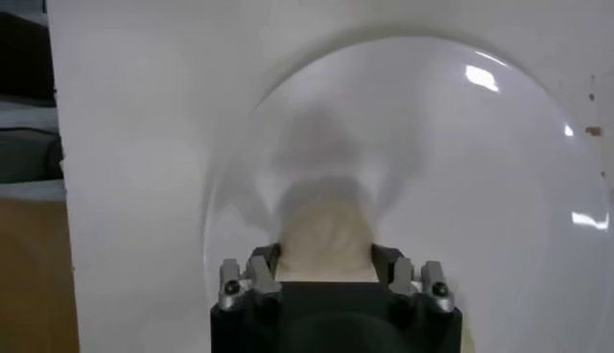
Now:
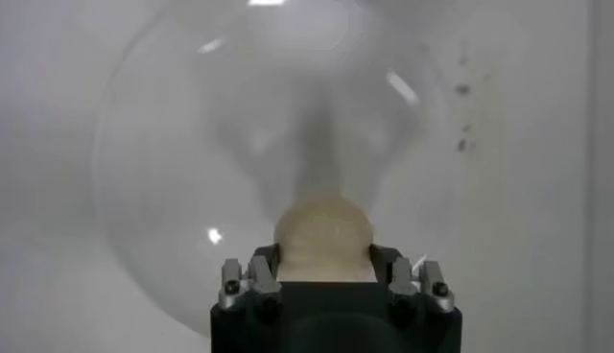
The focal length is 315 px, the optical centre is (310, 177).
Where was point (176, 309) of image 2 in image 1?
out of view
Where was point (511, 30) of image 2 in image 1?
out of view
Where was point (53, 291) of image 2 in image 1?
out of view
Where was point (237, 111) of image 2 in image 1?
[345, 193]
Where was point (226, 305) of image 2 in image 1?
on the gripper
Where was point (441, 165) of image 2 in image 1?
[573, 232]
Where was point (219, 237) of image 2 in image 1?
hidden
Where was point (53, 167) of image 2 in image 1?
[161, 267]
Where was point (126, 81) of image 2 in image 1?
[236, 176]
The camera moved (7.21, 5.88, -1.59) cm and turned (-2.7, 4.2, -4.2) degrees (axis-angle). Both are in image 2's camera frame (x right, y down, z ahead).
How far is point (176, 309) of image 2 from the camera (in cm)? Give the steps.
Match in image 1: out of view, so can't triangulate
Estimated depth ≈ 27.6 cm
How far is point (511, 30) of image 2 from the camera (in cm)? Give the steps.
Match in image 1: out of view, so can't triangulate
Estimated depth ≈ 30.1 cm
